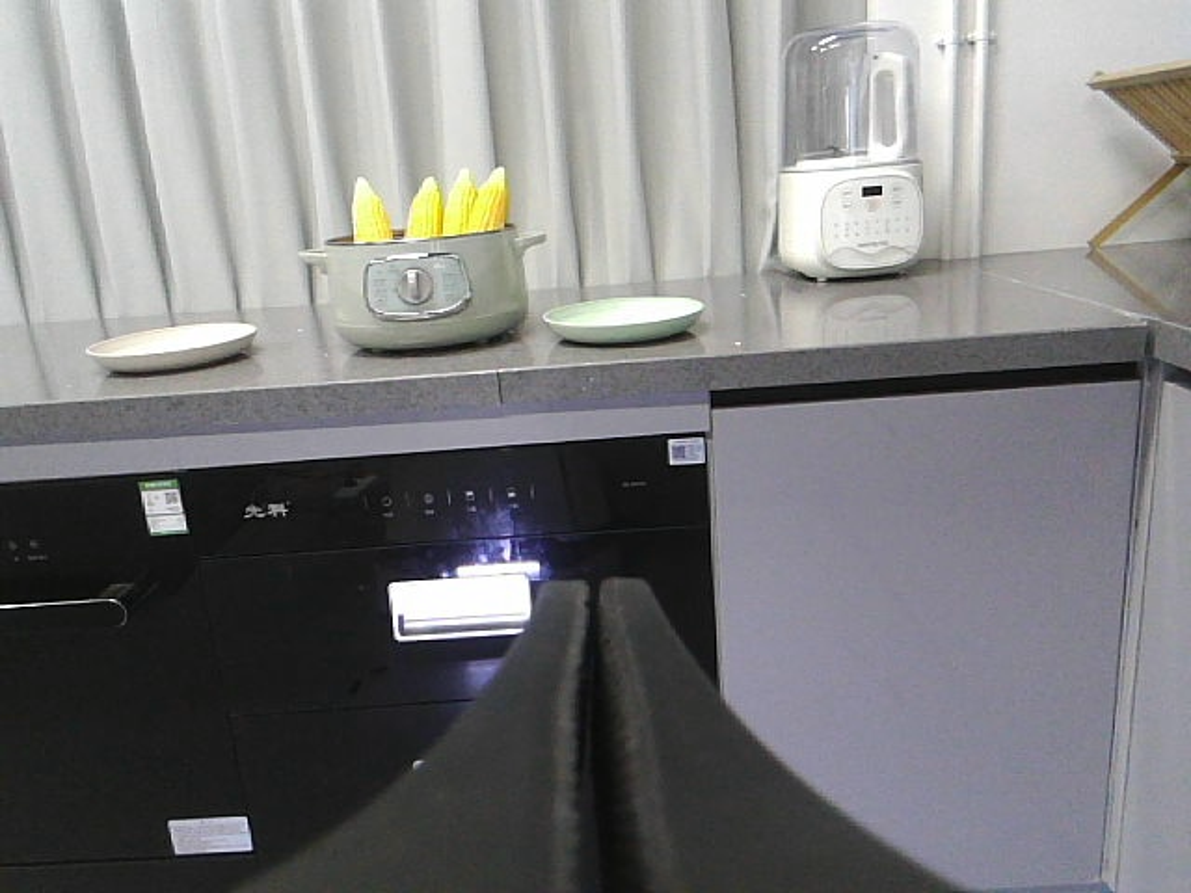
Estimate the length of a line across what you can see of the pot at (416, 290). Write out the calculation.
Actual span ≈ 25.0 cm
Opposite edges: (329, 296), (524, 283)
Span in pixels = sqrt((524 - 329)^2 + (296 - 283)^2) = 195 px
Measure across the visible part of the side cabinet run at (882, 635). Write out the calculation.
Actual span ≈ 45.4 cm
Opposite edges: (721, 635), (1119, 635)
Span in pixels = 1119 - 721 = 398 px
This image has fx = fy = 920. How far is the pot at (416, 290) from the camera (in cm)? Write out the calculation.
Depth = focal length * actual span / span in pixels = 920 * 25.0 / 195 = 117.9 cm
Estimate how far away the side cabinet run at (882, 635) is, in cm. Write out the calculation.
Depth = focal length * actual span / span in pixels = 920 * 45.4 / 398 = 104.9 cm
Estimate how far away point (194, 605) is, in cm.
107.9
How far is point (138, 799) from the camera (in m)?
1.153
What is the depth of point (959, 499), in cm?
103.1
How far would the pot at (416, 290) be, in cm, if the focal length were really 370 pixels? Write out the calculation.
Depth = focal length * actual span / span in pixels = 370 * 25.0 / 195 = 47.4 cm
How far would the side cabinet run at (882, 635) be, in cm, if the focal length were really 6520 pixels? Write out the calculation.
Depth = focal length * actual span / span in pixels = 6520 * 45.4 / 398 = 743.7 cm
